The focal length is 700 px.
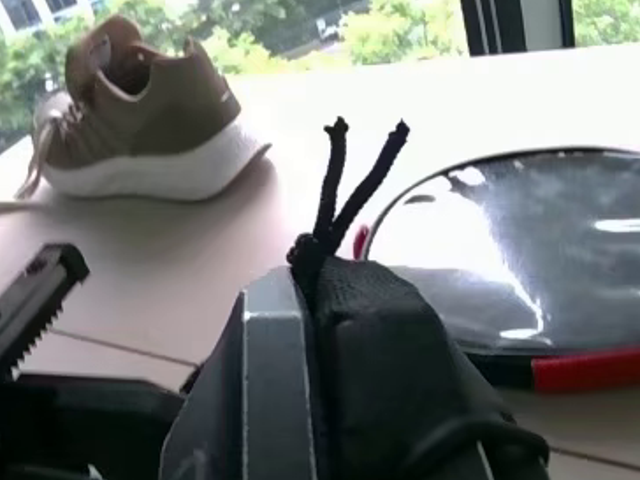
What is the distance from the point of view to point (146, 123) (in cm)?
53.2

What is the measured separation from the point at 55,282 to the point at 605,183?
0.315m

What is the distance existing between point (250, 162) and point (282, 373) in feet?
1.662

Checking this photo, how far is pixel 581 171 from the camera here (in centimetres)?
40.5

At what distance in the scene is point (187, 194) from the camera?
535 mm

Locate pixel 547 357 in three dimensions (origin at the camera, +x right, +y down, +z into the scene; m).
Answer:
(0.095, 0.050, 0.304)

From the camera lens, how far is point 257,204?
508mm

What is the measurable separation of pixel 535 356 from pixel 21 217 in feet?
1.640

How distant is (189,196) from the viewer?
0.537 meters

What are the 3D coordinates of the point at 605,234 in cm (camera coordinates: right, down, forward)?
(13.9, -0.2, 35.9)

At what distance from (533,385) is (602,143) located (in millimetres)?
204

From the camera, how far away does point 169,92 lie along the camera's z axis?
521 mm

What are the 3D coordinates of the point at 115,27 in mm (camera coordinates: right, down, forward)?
(-166, -173, 547)

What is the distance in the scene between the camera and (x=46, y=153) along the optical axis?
0.603 metres

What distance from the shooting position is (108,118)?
1.775 ft

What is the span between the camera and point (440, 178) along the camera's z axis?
44.2 centimetres
